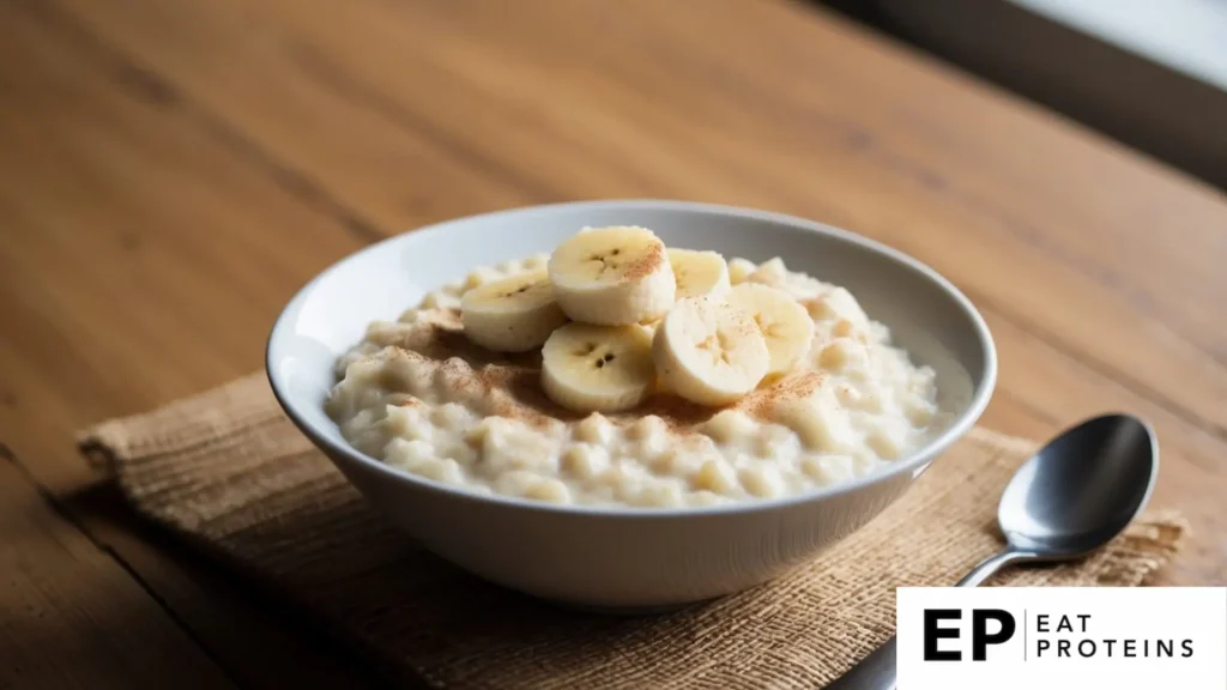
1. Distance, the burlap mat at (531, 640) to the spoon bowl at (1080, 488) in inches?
6.0 in
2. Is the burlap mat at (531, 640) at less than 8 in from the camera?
No
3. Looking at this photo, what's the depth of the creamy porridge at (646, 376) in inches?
19.2 in
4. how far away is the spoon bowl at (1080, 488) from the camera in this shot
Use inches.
21.0 in
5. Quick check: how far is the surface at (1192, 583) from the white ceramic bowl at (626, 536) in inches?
6.2 in
